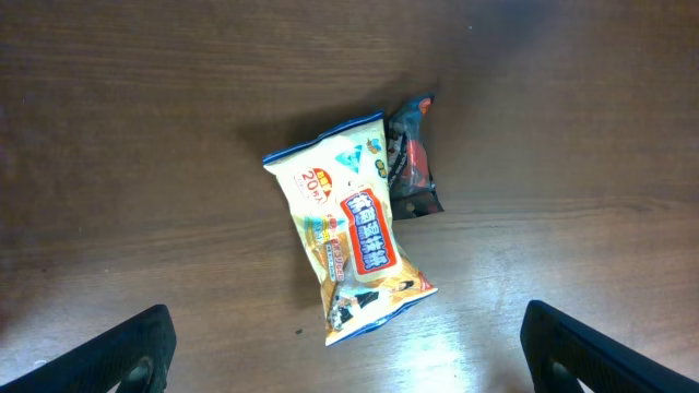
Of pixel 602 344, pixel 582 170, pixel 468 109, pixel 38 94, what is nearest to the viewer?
pixel 602 344

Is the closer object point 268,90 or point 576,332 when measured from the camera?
point 576,332

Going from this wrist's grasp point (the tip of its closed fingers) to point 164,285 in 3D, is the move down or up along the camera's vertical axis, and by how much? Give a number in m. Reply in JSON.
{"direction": "down", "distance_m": 0.056}

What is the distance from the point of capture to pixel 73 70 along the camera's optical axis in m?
0.317

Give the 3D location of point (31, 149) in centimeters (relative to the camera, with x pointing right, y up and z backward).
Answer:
(-28.8, 4.4, -31.6)

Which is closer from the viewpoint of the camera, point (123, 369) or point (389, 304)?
point (123, 369)

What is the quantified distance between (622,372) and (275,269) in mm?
352

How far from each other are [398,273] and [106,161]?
29.9cm

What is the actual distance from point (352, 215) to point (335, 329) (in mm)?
116

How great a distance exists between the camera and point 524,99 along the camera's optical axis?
0.440m

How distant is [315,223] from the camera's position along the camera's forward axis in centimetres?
37.1

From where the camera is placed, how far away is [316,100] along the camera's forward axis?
1.230 ft

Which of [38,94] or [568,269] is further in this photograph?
[568,269]

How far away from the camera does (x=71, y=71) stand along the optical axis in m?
0.316

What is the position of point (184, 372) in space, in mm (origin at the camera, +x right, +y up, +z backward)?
(-178, -187, -376)

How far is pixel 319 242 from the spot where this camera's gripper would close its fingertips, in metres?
0.274

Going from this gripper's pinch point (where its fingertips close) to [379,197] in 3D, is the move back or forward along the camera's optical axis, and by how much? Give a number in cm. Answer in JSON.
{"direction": "forward", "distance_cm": 26.2}

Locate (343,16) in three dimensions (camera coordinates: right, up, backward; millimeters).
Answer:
(-8, 190, -371)

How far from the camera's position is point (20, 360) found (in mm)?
335

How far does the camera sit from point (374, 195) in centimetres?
35.9

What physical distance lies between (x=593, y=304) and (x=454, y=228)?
26.7cm

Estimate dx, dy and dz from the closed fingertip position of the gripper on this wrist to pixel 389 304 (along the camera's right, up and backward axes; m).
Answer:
(0.042, -0.079, -0.280)

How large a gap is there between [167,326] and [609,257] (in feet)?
1.962

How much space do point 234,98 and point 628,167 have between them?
1.749 ft

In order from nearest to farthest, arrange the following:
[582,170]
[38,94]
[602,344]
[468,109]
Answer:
[602,344] < [38,94] < [468,109] < [582,170]

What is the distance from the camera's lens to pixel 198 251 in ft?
1.194

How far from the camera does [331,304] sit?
0.358m
